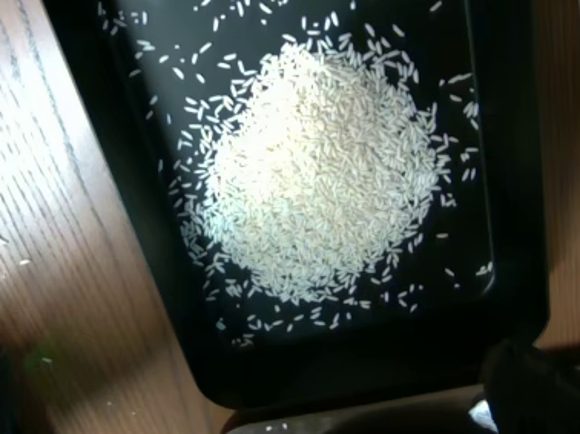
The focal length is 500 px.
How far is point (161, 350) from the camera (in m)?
0.317
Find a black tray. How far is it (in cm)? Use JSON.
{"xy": [398, 351], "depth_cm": 28.7}
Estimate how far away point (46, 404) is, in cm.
33.9
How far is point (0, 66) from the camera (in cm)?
24.9
